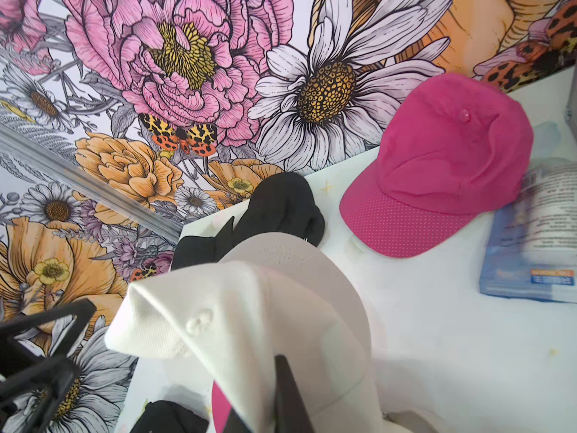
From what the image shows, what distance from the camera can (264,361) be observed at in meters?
0.079

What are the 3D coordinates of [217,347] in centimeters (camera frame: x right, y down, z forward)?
(-2.4, 4.0, 7.6)

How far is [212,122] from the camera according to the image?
1.442 feet

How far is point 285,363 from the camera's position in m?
0.084

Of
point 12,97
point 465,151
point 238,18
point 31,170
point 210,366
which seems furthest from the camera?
point 31,170

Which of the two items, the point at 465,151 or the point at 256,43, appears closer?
the point at 465,151

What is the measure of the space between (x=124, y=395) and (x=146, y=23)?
2.429ft

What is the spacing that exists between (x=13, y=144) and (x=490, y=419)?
2.908 ft

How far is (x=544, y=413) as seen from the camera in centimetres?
21.5

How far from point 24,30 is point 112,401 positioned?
2.322ft

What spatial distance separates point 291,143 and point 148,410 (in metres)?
0.519

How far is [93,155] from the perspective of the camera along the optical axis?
0.526m

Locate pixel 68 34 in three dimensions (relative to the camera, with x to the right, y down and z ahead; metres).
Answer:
(-0.324, -0.250, 0.337)

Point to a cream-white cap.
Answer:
(244,322)

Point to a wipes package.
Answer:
(563, 225)

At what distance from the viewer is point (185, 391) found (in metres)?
0.433

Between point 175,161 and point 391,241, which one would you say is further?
point 175,161

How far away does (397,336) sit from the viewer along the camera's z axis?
296 millimetres

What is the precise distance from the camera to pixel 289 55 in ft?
1.152
